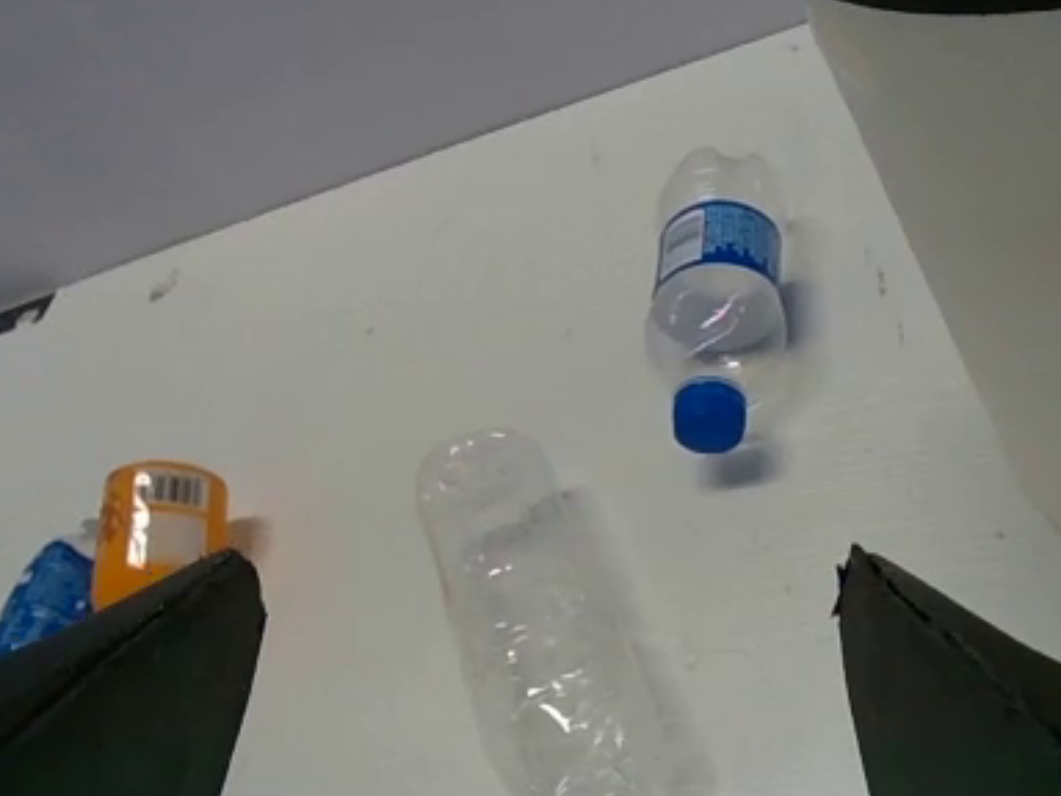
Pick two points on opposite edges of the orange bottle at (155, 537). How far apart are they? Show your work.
Physical size ≈ 6.0 cm
Opposite edges: (100, 532), (224, 544)
Apparent size = √((224 - 100)² + (544 - 532)²) = 125 px
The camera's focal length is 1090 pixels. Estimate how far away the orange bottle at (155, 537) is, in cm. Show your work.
Depth = focal length · physical size / apparent size = 1090 · 6.0 / 125 = 52.3 cm
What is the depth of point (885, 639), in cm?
12.7
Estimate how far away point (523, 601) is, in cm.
48.1
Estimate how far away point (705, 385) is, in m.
0.447
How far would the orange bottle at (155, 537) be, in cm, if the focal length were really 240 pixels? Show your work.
Depth = focal length · physical size / apparent size = 240 · 6.0 / 125 = 11.5 cm
